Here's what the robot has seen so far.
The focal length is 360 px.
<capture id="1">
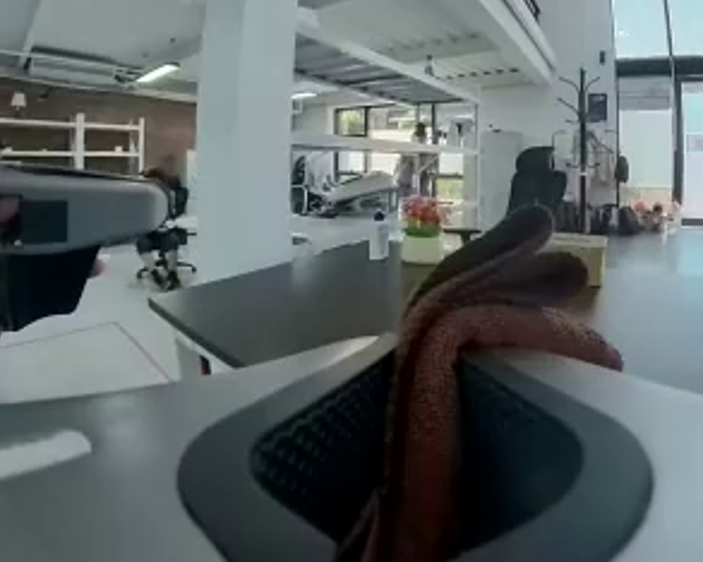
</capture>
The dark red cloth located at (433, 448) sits 0.1m from the camera.
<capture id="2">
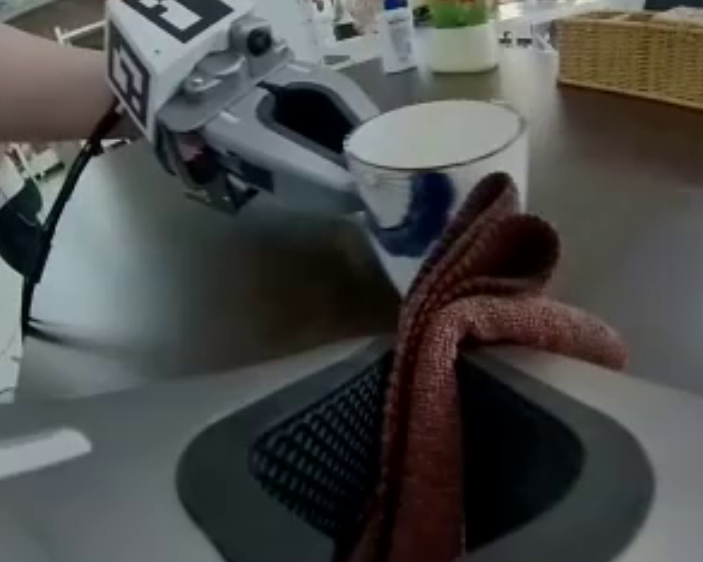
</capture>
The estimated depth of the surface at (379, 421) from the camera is 0.1m.
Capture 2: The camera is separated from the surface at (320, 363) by 0.1m.
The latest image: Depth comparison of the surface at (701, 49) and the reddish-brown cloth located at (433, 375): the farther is the surface at (701, 49).
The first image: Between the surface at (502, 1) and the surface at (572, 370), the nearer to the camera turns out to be the surface at (572, 370).
